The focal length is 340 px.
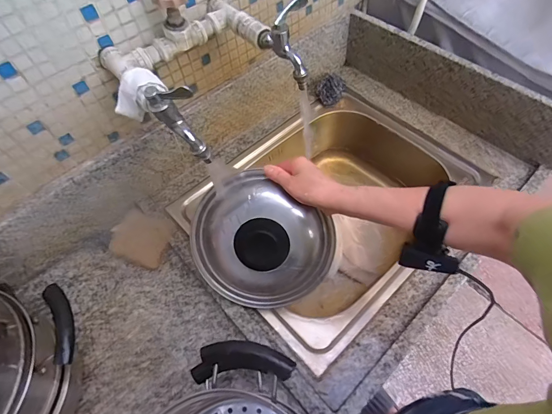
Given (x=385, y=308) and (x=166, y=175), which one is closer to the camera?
(x=385, y=308)

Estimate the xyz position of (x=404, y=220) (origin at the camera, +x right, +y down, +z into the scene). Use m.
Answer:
(0.158, 0.017, 0.407)

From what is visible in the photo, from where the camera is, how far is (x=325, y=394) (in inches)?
20.72

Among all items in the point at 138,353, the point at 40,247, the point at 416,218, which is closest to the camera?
the point at 416,218

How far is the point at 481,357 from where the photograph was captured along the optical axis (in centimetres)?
117.6

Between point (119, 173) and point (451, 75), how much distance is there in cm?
71.8

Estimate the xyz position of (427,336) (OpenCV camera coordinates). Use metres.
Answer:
(0.561, 0.480, 1.231)

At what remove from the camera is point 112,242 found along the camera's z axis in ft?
2.196

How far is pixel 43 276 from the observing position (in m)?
0.676

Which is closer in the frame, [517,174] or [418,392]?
[517,174]

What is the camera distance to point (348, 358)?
0.556m

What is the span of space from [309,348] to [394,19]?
2.468ft

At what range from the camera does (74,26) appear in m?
0.475

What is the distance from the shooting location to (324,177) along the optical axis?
47.5 cm

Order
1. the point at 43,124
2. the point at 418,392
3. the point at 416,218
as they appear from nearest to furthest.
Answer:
1. the point at 416,218
2. the point at 43,124
3. the point at 418,392

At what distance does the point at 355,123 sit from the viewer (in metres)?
0.865

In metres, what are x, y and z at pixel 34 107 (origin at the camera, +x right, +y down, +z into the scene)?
(-0.349, -0.144, 0.508)

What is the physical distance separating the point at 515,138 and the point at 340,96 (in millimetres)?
407

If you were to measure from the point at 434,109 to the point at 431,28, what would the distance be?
0.180m

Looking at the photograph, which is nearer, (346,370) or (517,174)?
(346,370)

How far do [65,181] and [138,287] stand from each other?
22.7 centimetres

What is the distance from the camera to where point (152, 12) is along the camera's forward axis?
0.535 m

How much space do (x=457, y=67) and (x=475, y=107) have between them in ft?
0.316
